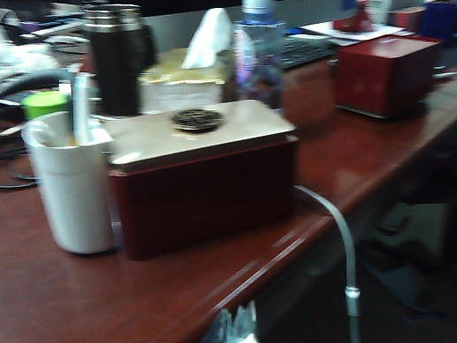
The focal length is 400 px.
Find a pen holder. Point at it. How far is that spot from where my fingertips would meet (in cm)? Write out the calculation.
Where the fingertips would meet: pixel (229, 320), depth ≈ 9.6 cm
Pen holder: pixel (70, 186), depth ≈ 30.3 cm
Forward = object depth − fingertip depth = 30.3 − 9.6 = 20.7 cm
Right of the fingertips ≈ -13.8 cm
Down from the fingertips ≈ -2.1 cm
Total distance = √(forward² + right² + down²) = √(20.7² + (-13.8)² + (-2.1)²) = 25.0 cm
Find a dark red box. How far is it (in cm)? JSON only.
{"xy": [203, 186], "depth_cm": 32.4}
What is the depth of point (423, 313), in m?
1.210
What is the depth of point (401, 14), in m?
1.165
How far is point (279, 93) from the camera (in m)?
0.496
